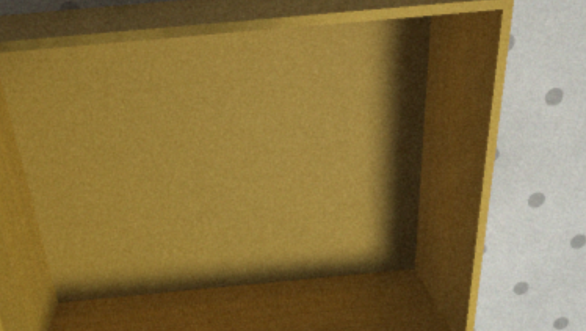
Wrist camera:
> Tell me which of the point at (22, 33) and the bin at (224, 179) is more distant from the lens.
That would be the bin at (224, 179).
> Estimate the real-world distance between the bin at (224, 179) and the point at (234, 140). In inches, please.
Best guess: 0.7 in.
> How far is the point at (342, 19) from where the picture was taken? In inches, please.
6.8 in.
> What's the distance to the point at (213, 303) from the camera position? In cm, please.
Close to 26.1 cm.
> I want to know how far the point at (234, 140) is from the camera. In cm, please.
It's 24.5 cm away.
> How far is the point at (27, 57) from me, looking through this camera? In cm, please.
The depth is 22.0 cm.
